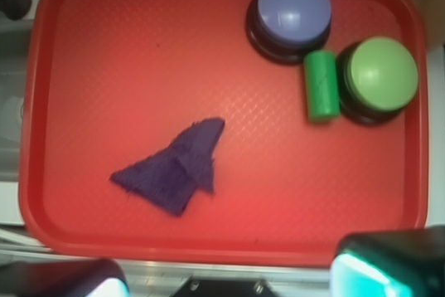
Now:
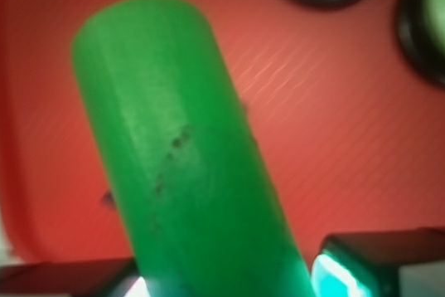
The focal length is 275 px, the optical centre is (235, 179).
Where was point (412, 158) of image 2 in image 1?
[342, 173]
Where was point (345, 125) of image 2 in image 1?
[294, 146]
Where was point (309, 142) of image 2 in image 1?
[268, 155]
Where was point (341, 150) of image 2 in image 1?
[291, 163]
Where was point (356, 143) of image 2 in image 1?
[302, 159]
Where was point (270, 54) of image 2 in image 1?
[245, 91]
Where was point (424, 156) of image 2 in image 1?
[351, 172]
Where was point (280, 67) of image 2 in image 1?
[251, 101]
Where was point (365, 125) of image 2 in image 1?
[309, 147]
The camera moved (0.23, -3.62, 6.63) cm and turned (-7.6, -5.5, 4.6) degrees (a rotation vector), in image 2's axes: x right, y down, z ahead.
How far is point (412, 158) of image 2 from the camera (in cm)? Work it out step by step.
In image 1: (342, 173)
Lens distortion: too large to triangulate
Estimated depth ≈ 19.6 cm
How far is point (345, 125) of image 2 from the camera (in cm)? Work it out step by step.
In image 1: (294, 146)
Lens distortion: small
Corrected for the turn = (294, 146) rotated by (7.6, 5.5, -4.6) degrees = (320, 101)
Disparity in x = 320 - 345 = -25 px
Pixels from centre = 320 - 235 = 85 px
Depth = (focal length * move right - pixels from centre * move ahead) / disparity = (275 * 0.23 - 85 * 6.63) / (-25) = (63.25 - 563.55) / (-25) = -500.3 / (-25) = 20.0 cm
